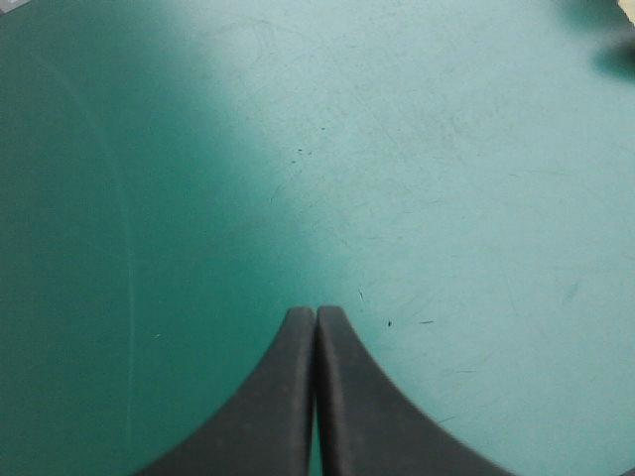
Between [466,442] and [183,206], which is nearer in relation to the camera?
[466,442]

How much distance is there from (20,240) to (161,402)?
212 millimetres

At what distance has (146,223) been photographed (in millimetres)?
423

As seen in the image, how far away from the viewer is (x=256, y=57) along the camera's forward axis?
484 millimetres

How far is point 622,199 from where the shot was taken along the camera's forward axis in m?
0.345

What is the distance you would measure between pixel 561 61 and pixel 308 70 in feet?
0.708

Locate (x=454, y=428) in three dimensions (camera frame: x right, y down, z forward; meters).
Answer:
(0.086, 0.132, 0.303)

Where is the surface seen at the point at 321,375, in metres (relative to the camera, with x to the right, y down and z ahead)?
(0.002, 0.031, 0.094)

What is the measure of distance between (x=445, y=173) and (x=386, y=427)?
1.098 ft

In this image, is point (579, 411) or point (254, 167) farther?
point (254, 167)

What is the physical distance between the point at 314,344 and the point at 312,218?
0.295 metres

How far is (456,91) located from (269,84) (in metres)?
0.171

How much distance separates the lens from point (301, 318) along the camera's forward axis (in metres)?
0.107

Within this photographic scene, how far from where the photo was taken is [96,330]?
0.387 metres

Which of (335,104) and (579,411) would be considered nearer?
(579,411)

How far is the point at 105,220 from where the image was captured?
0.434m

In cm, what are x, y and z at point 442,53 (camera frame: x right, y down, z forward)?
(11.4, -14.2, 43.7)

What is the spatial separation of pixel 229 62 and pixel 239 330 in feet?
0.884

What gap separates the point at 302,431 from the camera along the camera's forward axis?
70 millimetres

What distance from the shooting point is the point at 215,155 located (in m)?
0.442

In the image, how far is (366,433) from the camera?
0.068 meters
